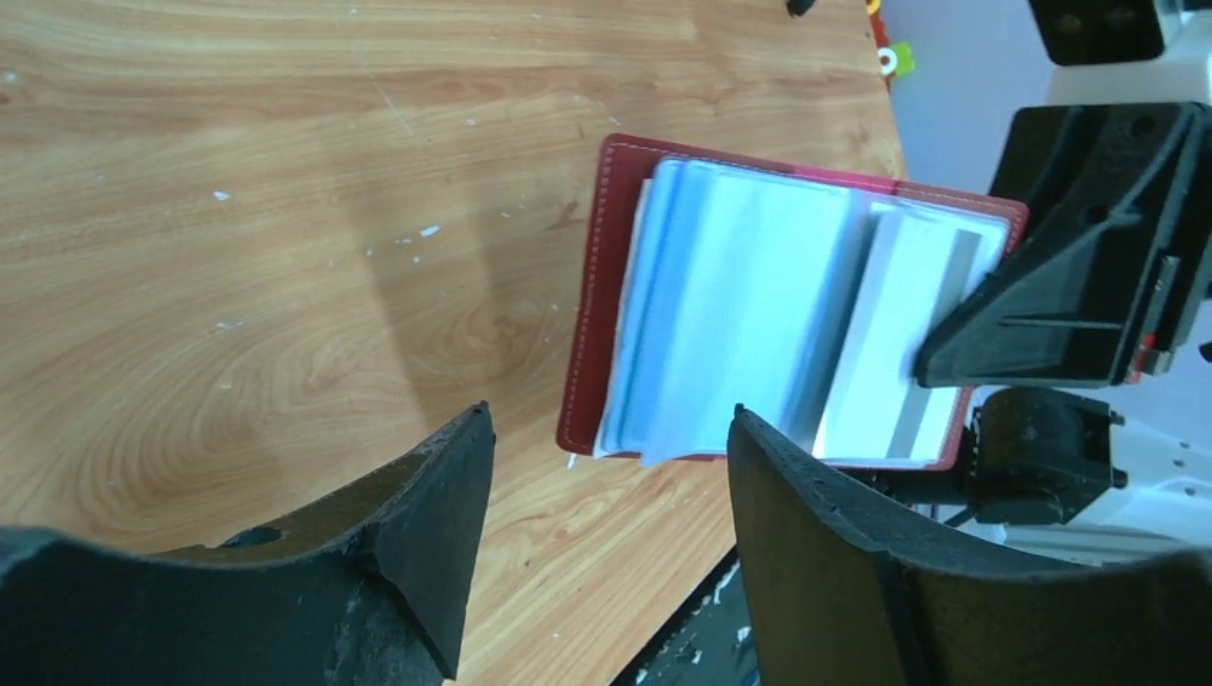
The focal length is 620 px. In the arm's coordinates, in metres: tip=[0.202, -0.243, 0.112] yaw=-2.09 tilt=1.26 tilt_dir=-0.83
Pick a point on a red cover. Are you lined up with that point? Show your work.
Red cover: pixel (633, 153)
Spot straight below the gripper: (411, 445)
Offset right in the picture: about 0.009 m
Offset up in the picture: about 0.077 m
Picture right, in the arm's axes = (cos(yaw), sin(yaw)) = (cos(-2.09), sin(-2.09)) = (-0.496, -0.868)
Picture up, in the arm's axes = (-sin(yaw), cos(yaw)) = (0.868, -0.496)
Move = offset right * picture right + offset up * picture up = 0.009 * (-0.496, -0.868) + 0.077 * (0.868, -0.496) = (0.062, -0.046) m
Goal = tip + move = (0.202, -0.243) + (0.062, -0.046) = (0.264, -0.289) m
Length of the move = sqrt(0.062^2 + (-0.046)^2) = 0.077 m
Lined up (within 0.02 m)? 0.077 >= 0.02, so no
